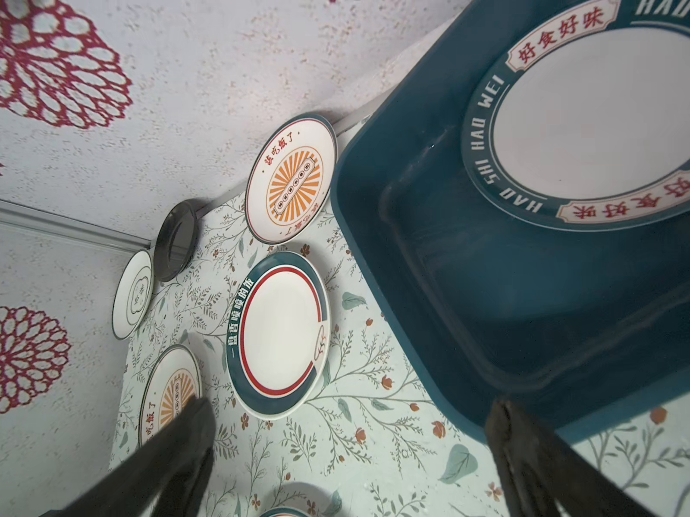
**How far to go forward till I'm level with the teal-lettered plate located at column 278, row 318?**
That'd be 9.1 in.

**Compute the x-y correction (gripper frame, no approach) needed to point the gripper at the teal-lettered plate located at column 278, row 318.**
Shift 3.8 in to the left and 5.8 in down.

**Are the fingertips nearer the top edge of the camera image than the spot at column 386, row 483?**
Yes.

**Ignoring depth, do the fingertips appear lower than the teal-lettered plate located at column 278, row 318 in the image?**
Yes.

